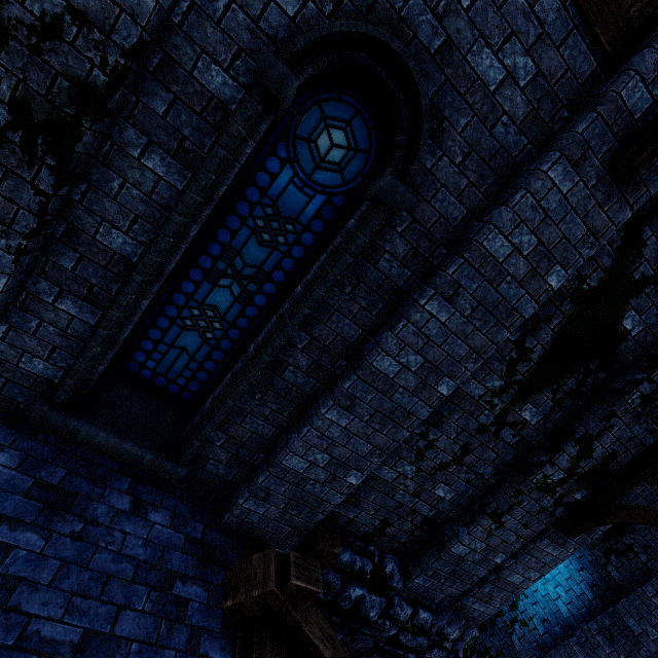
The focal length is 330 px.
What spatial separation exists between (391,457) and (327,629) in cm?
205

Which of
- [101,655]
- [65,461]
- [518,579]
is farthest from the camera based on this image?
[518,579]

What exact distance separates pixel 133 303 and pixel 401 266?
8.07 ft

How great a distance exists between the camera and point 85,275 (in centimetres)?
287

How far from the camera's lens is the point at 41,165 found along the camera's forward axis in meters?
2.30

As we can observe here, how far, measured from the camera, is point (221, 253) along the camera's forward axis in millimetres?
3375

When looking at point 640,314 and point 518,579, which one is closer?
point 640,314

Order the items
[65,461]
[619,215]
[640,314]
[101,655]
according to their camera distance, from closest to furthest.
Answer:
1. [101,655]
2. [619,215]
3. [65,461]
4. [640,314]

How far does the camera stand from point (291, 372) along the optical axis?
3500mm

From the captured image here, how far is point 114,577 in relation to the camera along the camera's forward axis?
2.82 meters

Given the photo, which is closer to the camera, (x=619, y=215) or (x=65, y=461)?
(x=619, y=215)

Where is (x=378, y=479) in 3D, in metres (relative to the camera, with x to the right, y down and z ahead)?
(0.65, 1.95, 4.27)

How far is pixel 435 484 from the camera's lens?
14.6ft

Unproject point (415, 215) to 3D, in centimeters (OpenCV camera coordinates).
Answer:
(80, -105, 304)

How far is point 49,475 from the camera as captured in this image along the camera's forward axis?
3.10 m

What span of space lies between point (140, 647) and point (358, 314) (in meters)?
3.29

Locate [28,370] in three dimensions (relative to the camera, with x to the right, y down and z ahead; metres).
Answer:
(-2.86, 0.40, 3.12)

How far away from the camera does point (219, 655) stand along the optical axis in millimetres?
2885

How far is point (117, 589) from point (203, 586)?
2.57 ft

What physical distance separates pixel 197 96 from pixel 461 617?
7512mm

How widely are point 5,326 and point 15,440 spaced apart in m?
1.11

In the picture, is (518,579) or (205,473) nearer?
(205,473)

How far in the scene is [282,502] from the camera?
12.5ft
